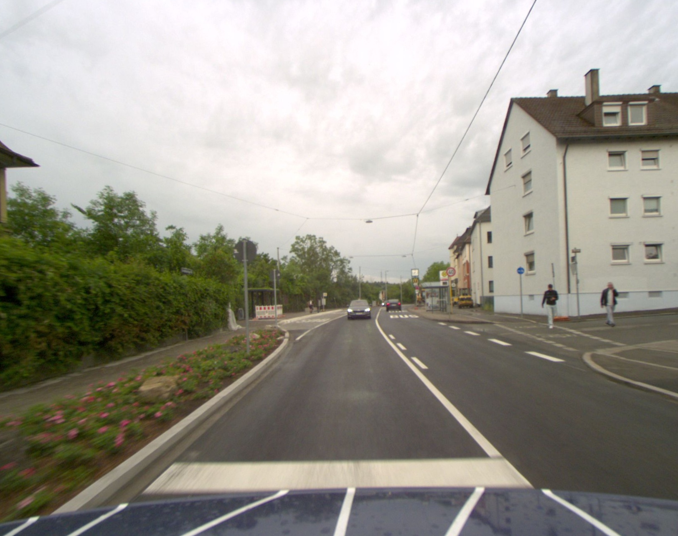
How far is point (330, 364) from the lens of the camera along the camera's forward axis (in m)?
9.39

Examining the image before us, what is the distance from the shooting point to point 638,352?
941 cm

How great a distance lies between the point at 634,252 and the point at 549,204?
17.2ft

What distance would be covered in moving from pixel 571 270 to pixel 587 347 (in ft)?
38.5

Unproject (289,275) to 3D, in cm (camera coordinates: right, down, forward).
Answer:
(-652, 117, 5110)

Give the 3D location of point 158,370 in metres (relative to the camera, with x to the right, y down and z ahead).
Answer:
(-4.34, 2.50, 9.21)

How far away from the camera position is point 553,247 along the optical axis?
21.8m

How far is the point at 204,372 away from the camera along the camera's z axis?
25.3 ft

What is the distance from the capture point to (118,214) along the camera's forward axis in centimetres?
1924

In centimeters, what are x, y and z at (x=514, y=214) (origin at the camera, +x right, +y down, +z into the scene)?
(1250, -370, 2699)

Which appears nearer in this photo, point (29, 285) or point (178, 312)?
point (29, 285)

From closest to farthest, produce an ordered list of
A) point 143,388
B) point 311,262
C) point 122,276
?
point 143,388
point 122,276
point 311,262

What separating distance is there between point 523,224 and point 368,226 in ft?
34.9

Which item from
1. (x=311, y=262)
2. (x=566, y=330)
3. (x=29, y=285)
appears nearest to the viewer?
(x=29, y=285)

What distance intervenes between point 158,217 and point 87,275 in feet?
39.5

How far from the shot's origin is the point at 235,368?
8.46m

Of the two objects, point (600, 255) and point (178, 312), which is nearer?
point (178, 312)

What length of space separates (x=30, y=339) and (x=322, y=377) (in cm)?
538

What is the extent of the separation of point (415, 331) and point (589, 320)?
357 inches

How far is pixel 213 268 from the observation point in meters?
18.3

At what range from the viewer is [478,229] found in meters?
43.5

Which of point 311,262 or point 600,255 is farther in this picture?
point 311,262

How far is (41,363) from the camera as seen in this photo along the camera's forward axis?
305 inches
